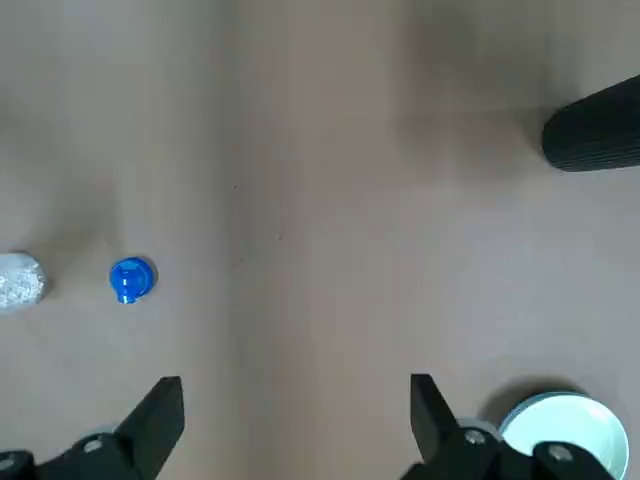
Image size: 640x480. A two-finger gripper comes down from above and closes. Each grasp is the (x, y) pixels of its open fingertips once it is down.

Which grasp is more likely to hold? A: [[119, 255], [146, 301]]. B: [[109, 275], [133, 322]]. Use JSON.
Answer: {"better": "A", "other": "slips"}

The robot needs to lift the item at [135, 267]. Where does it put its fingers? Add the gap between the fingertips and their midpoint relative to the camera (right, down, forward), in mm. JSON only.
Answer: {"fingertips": [[123, 252], [145, 303]], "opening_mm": 87, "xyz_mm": [-292, 56, 602]}

